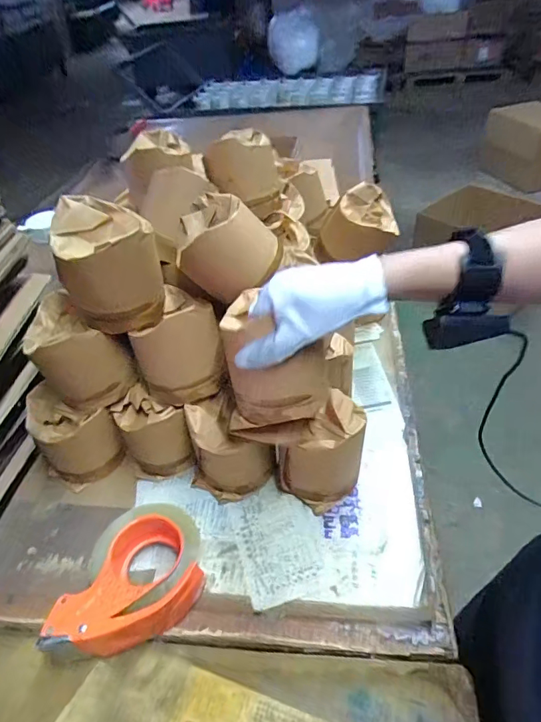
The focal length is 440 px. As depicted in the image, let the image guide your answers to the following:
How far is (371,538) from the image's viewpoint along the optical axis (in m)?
0.515

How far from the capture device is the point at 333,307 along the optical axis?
376 millimetres

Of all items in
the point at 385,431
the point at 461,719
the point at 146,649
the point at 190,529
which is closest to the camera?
the point at 461,719

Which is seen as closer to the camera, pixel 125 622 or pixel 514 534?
pixel 125 622

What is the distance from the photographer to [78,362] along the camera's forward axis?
500 millimetres

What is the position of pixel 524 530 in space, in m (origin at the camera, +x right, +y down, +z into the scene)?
(0.762, 0.510, 1.335)

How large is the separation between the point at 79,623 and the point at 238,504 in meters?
0.207

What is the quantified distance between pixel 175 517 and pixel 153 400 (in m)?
0.141

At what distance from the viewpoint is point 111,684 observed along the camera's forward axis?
438mm

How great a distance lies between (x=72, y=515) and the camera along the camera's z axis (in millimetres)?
567

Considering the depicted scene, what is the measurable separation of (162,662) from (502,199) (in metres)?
2.597

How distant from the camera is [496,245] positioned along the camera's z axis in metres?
0.375

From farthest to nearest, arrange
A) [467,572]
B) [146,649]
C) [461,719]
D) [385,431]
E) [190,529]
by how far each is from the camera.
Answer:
1. [467,572]
2. [385,431]
3. [190,529]
4. [146,649]
5. [461,719]

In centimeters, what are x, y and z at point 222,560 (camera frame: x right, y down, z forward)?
(-5.6, 23.0, 51.3)

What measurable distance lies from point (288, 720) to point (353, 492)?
23.8 centimetres

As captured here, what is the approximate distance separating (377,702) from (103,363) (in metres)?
0.441

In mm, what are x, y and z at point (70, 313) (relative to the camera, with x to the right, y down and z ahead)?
(-242, -57, 536)

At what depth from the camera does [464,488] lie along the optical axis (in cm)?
145.2

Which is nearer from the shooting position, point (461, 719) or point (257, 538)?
point (461, 719)

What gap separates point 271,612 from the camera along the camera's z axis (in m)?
0.467

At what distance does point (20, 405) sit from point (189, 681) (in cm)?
36.5

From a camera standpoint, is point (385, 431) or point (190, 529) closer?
point (190, 529)

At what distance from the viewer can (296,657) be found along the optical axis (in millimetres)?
436
